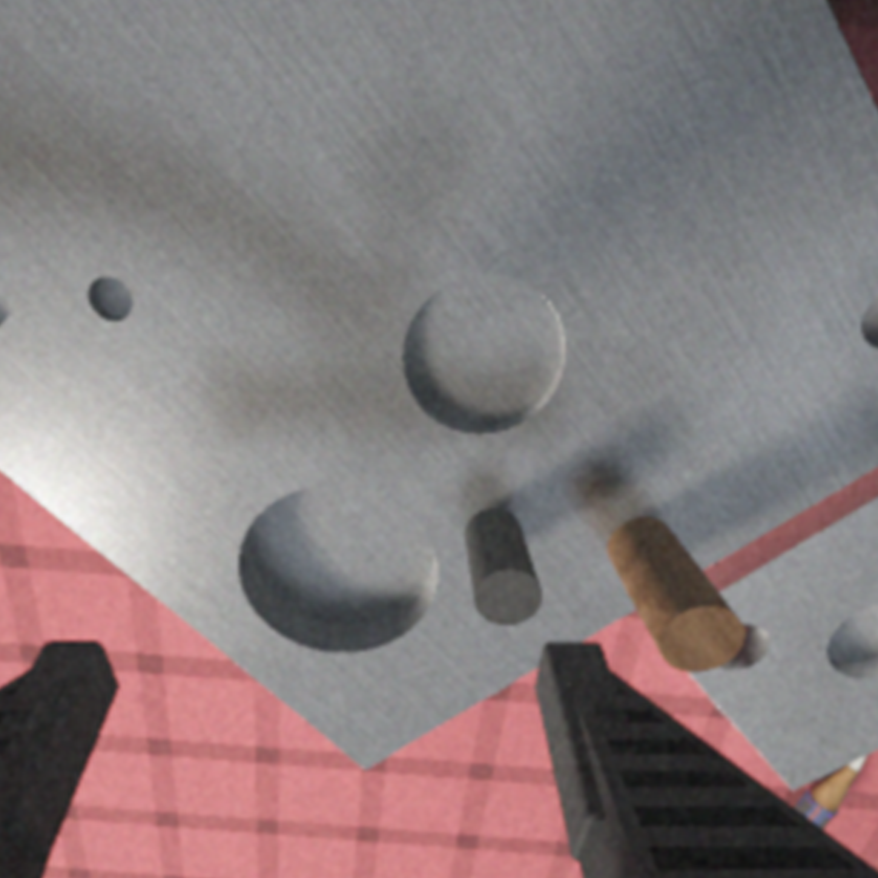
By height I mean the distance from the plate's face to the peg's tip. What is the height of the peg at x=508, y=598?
1.0 inches
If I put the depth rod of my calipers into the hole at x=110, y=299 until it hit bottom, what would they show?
0.2 inches
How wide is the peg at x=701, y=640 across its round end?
0.6 inches
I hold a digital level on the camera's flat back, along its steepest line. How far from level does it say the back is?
22°
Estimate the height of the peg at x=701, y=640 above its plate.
1.4 inches
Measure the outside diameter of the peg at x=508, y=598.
0.6 inches
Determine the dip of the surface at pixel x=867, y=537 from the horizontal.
0°
